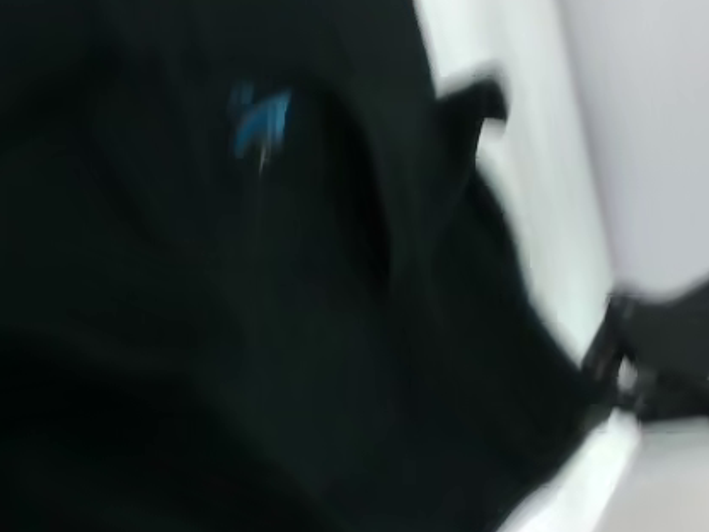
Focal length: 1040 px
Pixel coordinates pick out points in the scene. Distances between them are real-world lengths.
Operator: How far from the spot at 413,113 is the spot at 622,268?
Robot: roughly 0.447 metres
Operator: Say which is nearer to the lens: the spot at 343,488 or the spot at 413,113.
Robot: the spot at 343,488
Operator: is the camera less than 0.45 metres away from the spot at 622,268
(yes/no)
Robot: no
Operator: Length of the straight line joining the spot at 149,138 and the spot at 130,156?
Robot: roughly 0.012 metres
